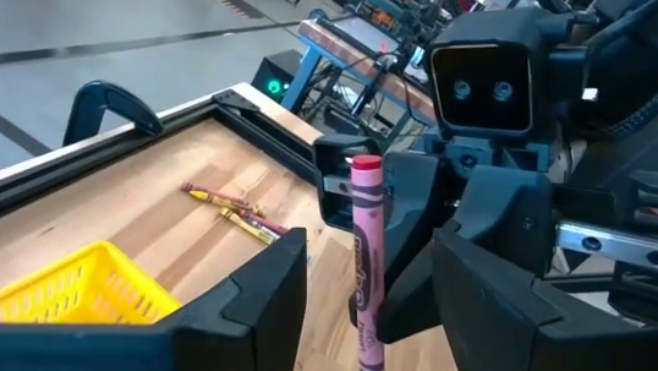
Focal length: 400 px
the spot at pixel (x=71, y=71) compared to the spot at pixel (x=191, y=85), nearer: spot at pixel (x=71, y=71)
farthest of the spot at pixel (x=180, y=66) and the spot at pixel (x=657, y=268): spot at pixel (x=180, y=66)
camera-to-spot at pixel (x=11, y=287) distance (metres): 0.23
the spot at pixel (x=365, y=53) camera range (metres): 1.59
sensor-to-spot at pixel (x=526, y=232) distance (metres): 0.15
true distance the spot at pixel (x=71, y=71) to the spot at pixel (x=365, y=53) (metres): 1.53
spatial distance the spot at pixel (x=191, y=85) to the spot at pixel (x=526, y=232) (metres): 2.68
